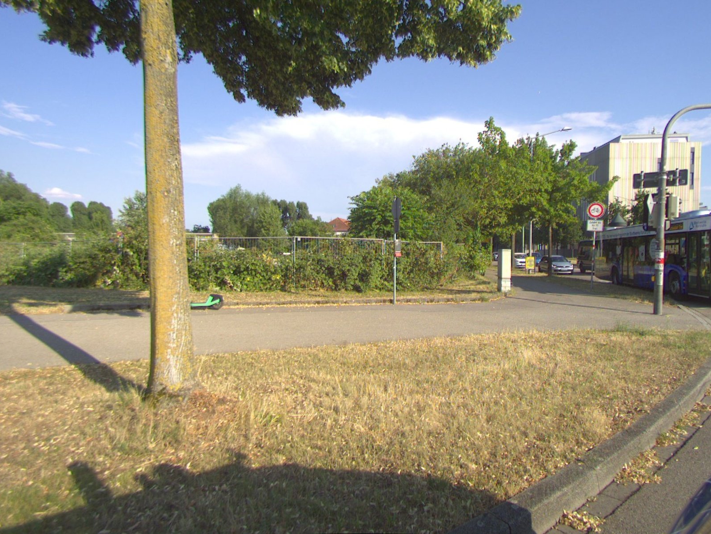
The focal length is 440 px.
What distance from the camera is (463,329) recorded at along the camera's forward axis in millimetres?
8150

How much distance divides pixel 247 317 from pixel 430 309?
4.38 metres

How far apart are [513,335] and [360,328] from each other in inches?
106

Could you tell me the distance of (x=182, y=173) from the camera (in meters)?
3.74

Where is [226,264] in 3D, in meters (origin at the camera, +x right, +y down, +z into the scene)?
(-4.42, -0.08, 15.27)

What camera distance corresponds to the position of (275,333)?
7.41 m

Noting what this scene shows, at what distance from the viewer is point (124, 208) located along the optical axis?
6896 centimetres

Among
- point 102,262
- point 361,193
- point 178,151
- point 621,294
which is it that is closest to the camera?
point 178,151

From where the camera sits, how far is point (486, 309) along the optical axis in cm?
1131

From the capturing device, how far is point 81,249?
18.5m

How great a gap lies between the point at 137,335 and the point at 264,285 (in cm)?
810

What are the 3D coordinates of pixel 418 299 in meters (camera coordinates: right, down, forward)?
(1.77, 0.87, 12.27)

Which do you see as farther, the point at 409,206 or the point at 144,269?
the point at 409,206

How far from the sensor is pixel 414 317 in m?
9.47

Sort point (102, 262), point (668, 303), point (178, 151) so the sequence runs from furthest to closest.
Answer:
point (102, 262) → point (668, 303) → point (178, 151)

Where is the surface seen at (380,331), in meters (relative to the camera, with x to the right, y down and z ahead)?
(0.43, 1.09, 7.78)

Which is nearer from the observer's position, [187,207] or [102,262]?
[187,207]

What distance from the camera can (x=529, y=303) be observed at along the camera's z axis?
12.4 metres

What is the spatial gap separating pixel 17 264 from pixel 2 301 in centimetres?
1089

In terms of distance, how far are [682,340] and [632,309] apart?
5204 millimetres

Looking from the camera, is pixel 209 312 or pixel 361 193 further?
pixel 361 193

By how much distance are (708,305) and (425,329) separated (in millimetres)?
11153

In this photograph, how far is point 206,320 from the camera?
831cm
